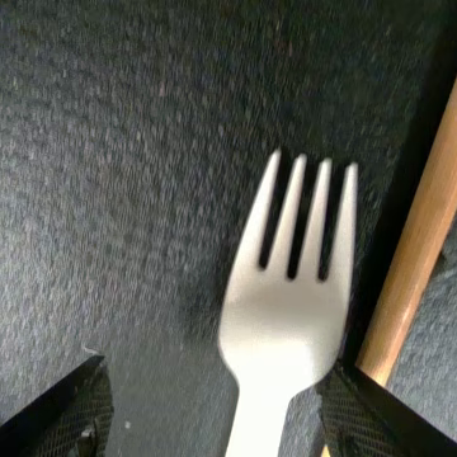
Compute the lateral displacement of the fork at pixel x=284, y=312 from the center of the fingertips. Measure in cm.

Right 1.7 cm.

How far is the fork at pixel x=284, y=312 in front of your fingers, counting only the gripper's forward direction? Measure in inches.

Approx. 0.4 in.

